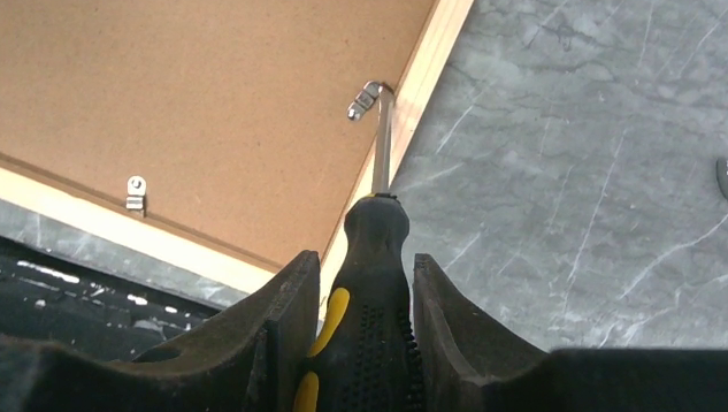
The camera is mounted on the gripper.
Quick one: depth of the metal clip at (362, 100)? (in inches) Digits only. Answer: 9.7
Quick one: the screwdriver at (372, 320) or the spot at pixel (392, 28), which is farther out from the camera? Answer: spot at pixel (392, 28)
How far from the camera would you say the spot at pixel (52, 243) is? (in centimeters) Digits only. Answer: 26.7
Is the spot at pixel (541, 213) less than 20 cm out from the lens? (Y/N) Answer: N.
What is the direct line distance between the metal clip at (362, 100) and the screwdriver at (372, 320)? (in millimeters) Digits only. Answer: 152
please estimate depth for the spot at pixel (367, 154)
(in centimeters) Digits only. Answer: 25.4
